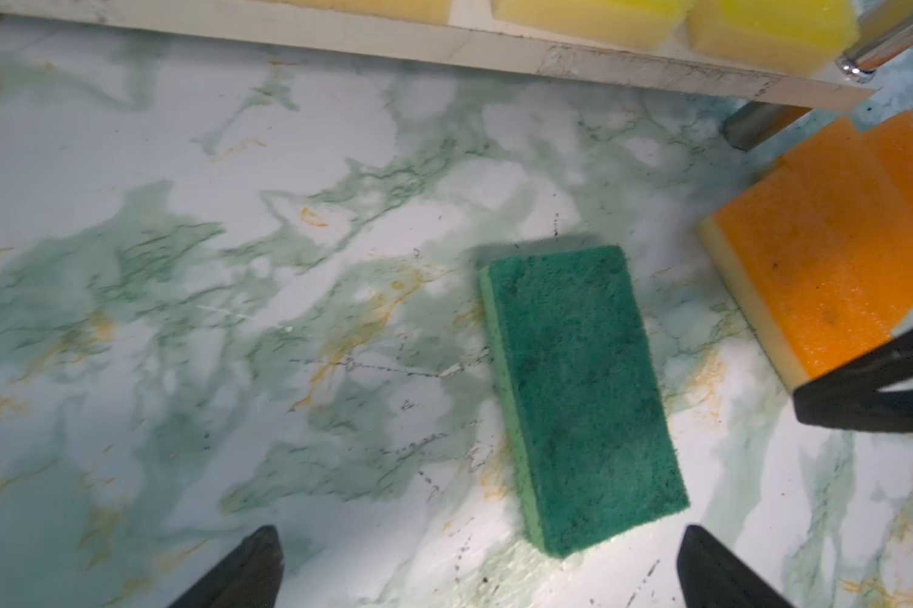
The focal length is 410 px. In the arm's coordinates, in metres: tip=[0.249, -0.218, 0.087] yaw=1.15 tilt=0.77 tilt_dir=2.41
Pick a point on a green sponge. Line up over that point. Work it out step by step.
Green sponge: pixel (599, 479)
Spot straight below the gripper: (418, 495)
Error right in the picture ≈ 0.074 m
Error up in the picture ≈ 0.004 m
Picture right, in the arm's axes = (cos(yaw), sin(yaw)) = (cos(1.15), sin(1.15)) = (0.408, 0.913)
Picture up, in the arm's axes = (-sin(yaw), cos(yaw)) = (-0.913, 0.408)
Move = error right × picture right + error up × picture up = 0.074 × (0.408, 0.913) + 0.004 × (-0.913, 0.408) = (0.027, 0.069) m
Goal = tip + move = (0.249, -0.218) + (0.027, 0.069) = (0.276, -0.149) m
Length of the move = √(0.027² + 0.069²) = 0.074 m
Lined up before the move (within 0.02 m)? 0.074 ≥ 0.02, so no
